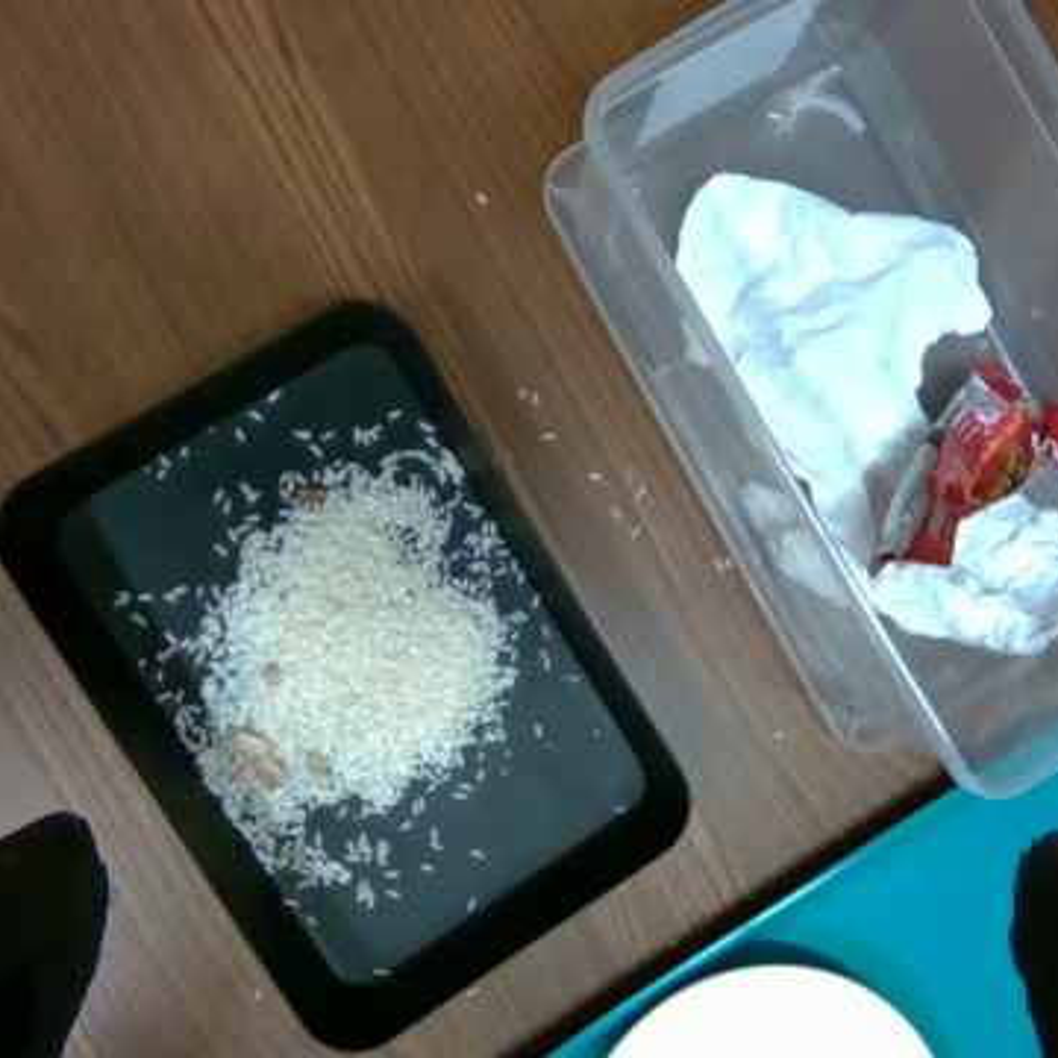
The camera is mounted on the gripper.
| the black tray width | 0.200 meters. |
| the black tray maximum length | 0.287 meters. |
